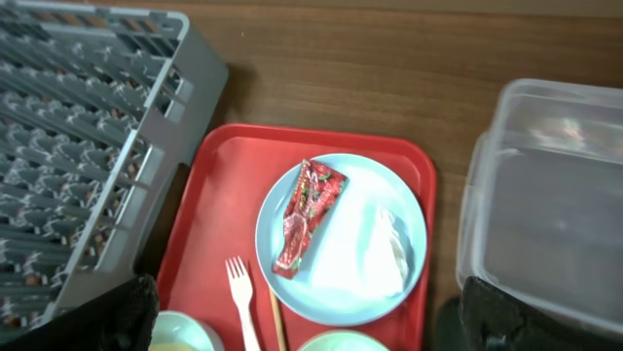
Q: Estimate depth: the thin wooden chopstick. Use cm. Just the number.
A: 35.1
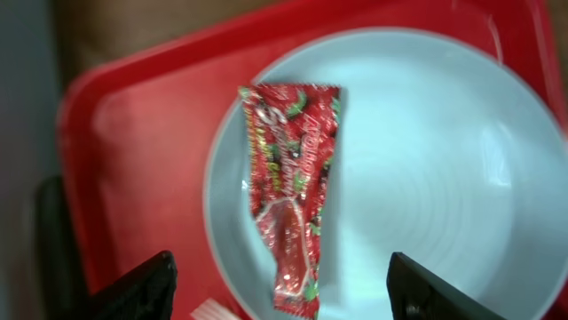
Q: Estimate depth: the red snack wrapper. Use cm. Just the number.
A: 16.6
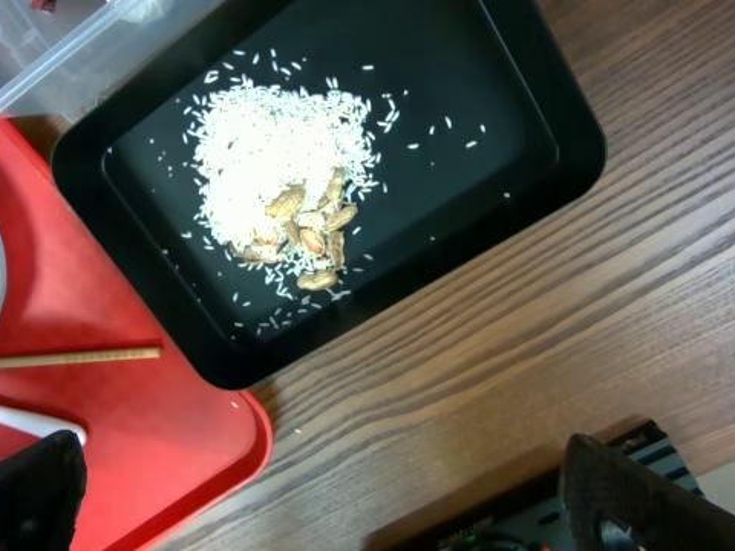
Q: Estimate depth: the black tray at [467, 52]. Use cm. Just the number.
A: 28.4
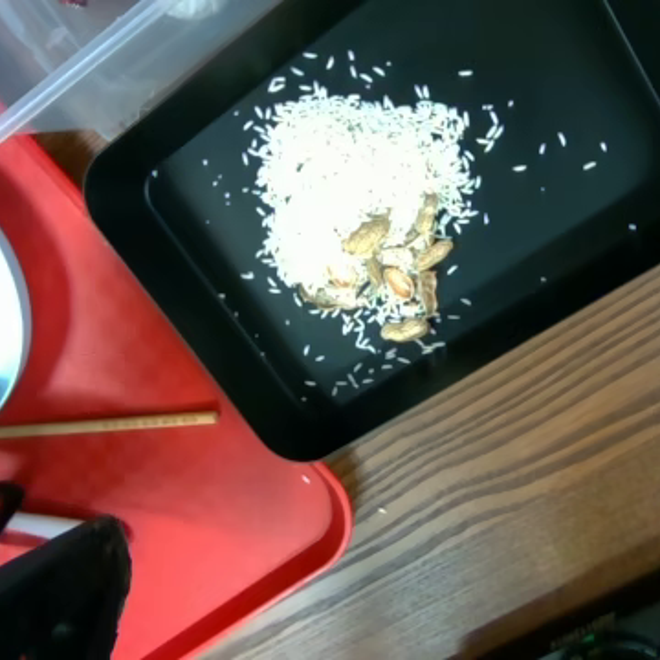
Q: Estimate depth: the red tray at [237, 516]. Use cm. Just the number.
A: 37.6
